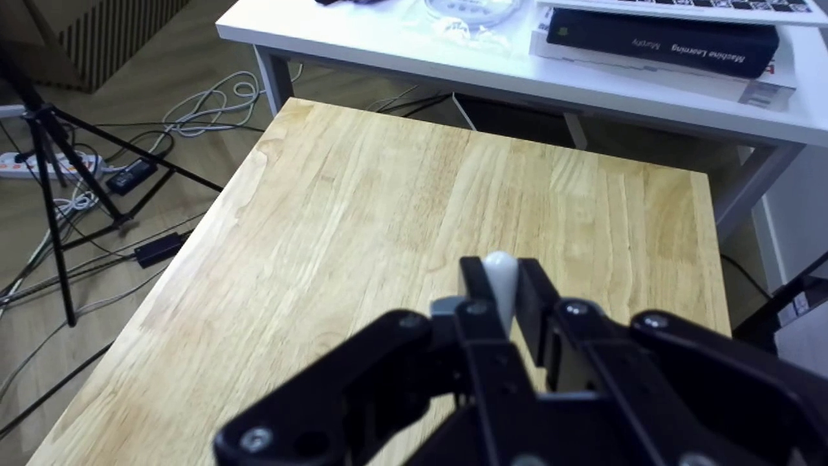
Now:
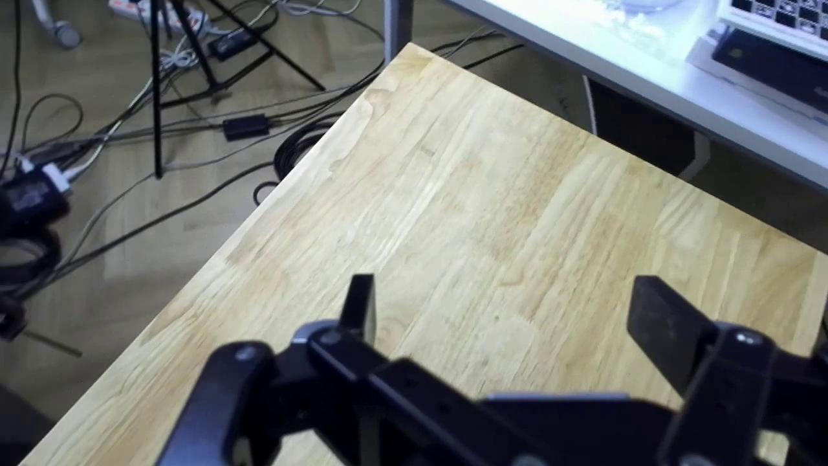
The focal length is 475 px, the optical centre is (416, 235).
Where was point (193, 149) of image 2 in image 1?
[106, 285]
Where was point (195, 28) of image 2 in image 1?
[91, 170]
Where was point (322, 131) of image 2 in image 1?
hidden
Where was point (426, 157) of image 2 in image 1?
[327, 184]
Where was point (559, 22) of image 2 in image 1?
[415, 49]
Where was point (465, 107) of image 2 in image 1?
[353, 136]
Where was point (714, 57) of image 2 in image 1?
[548, 40]
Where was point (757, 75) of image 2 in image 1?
[586, 44]
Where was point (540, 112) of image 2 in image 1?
[422, 124]
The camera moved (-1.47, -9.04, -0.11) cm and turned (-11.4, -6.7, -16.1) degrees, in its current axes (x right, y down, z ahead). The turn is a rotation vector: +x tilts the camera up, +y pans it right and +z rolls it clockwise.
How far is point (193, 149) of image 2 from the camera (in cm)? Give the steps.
Same point in image 1: (106, 285)
Lens distortion: small
Without the rotation = (106, 285) rotated by (11.4, 6.7, 16.1) degrees = (187, 115)
Parallax in y = 115 - 149 = -34 px
Pixels from centre = 115 - 235 = -120 px
Depth = (focal length * move down - pixels from centre * move ahead) / parallax = (475 * (-9.04) - (-120) * (-0.11)) / (-34) = (-4294 - 13.2) / (-34) = -4307.2 / (-34) = 126.7 cm
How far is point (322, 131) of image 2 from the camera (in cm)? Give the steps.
Same point in image 1: hidden, so can't triangulate
Depth ~ 133.5 cm
